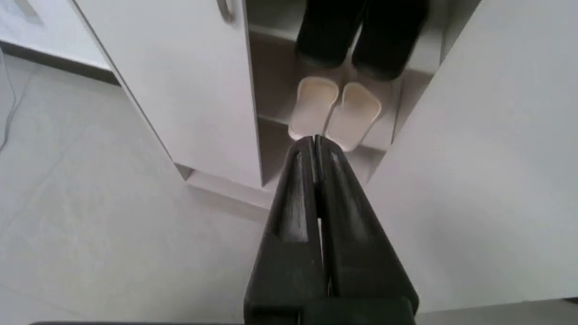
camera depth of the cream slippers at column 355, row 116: 0.642 metres.
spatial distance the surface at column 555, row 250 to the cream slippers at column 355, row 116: 0.389 metres.
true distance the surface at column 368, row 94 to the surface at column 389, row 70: 0.174 metres.
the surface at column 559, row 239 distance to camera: 0.413 metres.
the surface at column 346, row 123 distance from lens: 0.646 metres.
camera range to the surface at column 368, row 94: 0.641 metres.
